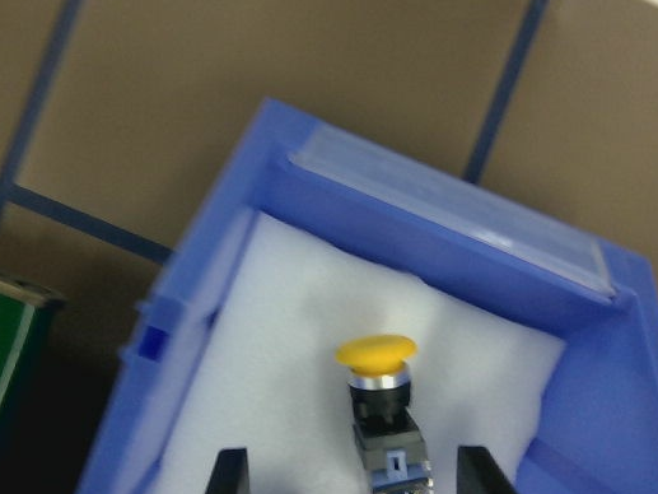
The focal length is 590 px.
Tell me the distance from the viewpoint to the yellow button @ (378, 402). From the lens, the yellow button @ (378, 402) is about 269 millimeters away.
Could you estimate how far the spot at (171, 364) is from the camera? The spot at (171, 364) is at a depth of 203 millimeters.
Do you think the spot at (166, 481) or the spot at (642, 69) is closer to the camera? From the camera's viewpoint, the closer of the spot at (166, 481) and the spot at (642, 69) is the spot at (166, 481).
